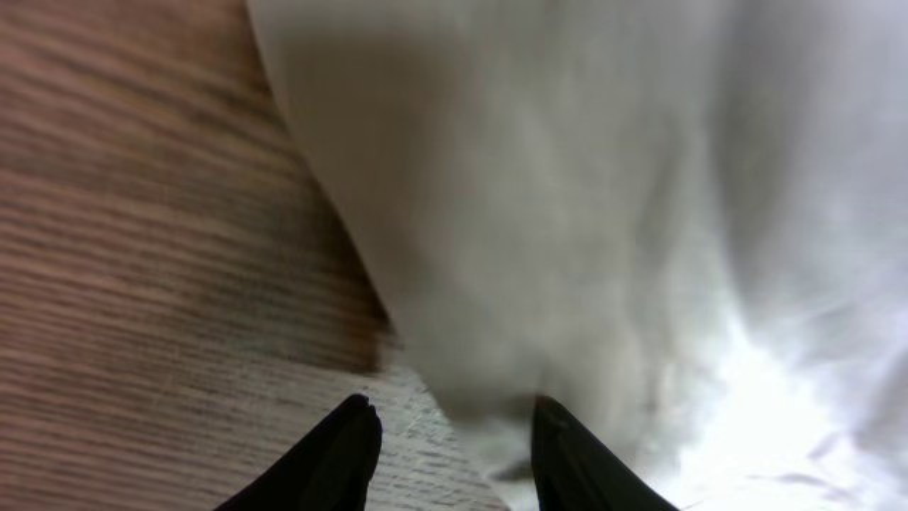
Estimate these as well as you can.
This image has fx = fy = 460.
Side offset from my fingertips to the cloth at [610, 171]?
Right by 3.5 cm.
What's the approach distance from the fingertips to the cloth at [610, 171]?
2.9 cm.
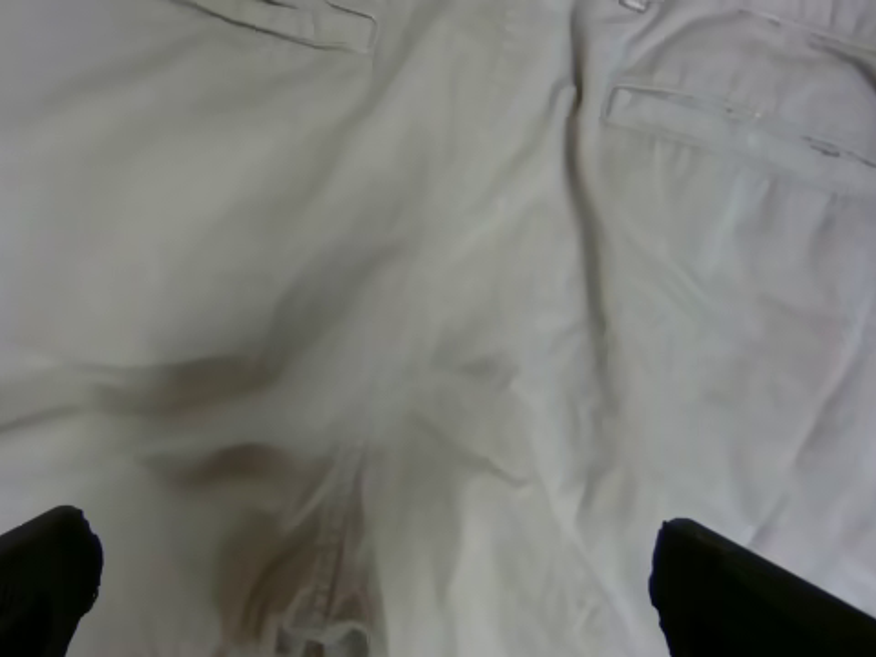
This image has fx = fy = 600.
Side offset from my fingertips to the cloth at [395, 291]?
Right by 1.0 cm.
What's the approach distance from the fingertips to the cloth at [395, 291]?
19.4 cm.
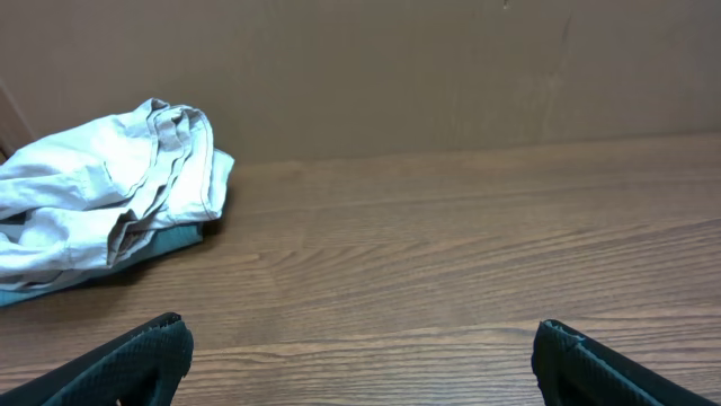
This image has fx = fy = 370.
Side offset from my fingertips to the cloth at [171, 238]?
Left by 20.3 cm.
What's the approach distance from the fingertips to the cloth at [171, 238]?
26.2 cm.
